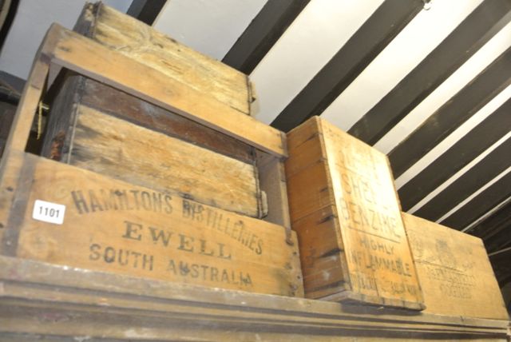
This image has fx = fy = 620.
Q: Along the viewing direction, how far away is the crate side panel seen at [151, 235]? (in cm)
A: 105.0 cm
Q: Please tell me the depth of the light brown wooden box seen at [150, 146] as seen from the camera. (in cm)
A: 116.3 cm
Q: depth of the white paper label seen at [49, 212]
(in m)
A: 0.961 m
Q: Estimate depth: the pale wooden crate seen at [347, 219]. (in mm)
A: 1287 mm
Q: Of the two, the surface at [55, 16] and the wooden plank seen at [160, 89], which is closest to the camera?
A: the wooden plank seen at [160, 89]
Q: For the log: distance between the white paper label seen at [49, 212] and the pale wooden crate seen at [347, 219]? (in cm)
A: 60.5 cm
